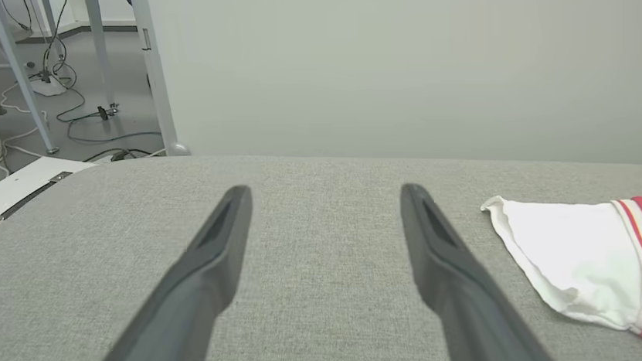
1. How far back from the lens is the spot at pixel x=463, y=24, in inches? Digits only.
21.6
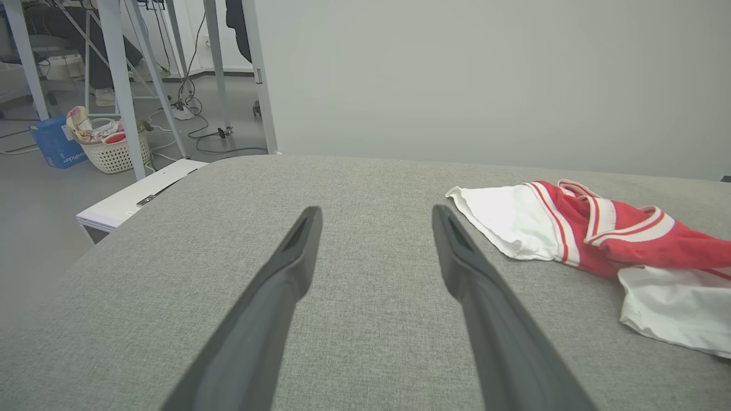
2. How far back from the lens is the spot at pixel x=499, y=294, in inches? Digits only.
2.6
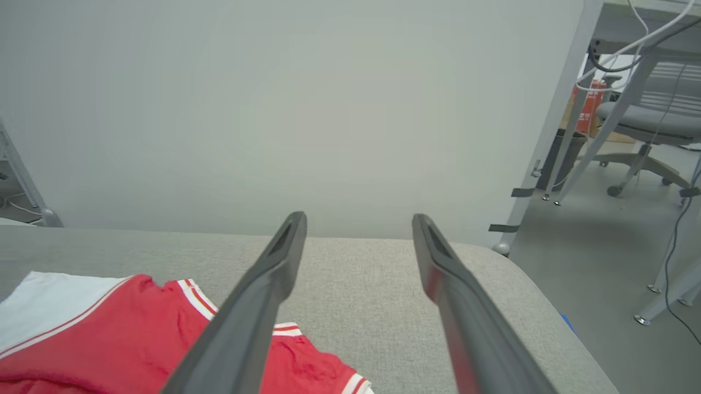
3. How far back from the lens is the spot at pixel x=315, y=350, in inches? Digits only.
9.8
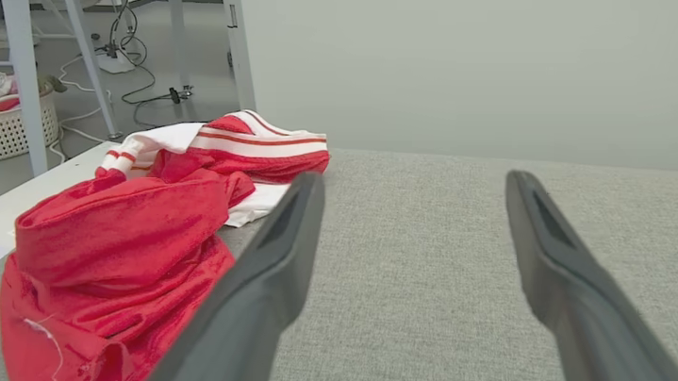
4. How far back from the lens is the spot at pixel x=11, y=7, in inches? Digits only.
35.8
